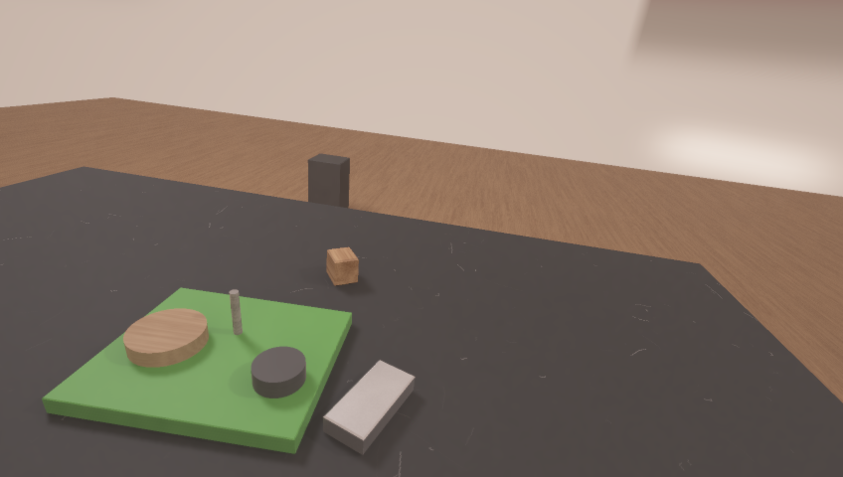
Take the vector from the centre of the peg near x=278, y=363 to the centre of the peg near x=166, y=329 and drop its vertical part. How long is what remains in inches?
About 3 inches.

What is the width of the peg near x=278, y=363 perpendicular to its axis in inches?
About 1 inch.

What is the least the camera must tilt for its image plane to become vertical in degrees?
About 24°.

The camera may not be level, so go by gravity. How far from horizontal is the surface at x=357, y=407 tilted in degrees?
About 0°.

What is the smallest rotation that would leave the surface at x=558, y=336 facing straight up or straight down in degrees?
About 0°.

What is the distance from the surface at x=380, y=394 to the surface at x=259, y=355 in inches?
About 3 inches.

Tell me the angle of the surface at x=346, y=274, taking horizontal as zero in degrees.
About 90°.

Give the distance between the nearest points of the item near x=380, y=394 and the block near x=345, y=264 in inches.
About 4 inches.

